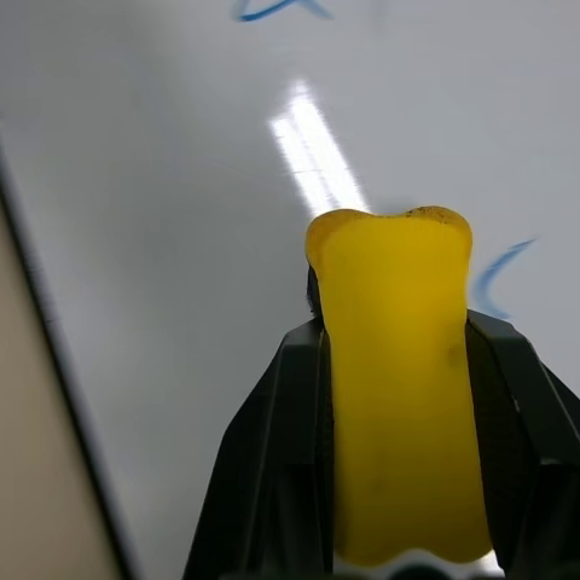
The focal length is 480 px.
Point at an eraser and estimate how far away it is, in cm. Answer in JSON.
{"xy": [402, 399], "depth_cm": 8.0}
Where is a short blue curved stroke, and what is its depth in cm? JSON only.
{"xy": [485, 284], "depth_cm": 11.8}
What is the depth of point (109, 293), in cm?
11.2
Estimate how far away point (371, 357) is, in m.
0.082
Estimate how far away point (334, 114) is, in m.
0.124
